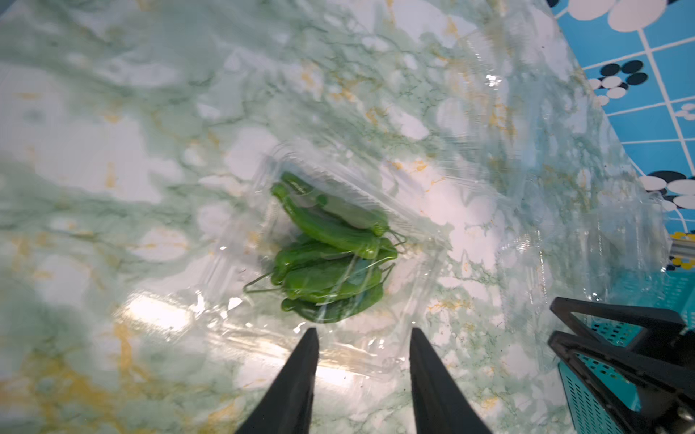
Let me know the depth of the green pepper at column 324, row 229. No need to be exact.
Maybe 8 in.
Do we move right or left to line up with the green pepper at column 324, row 229?
I'd say left.
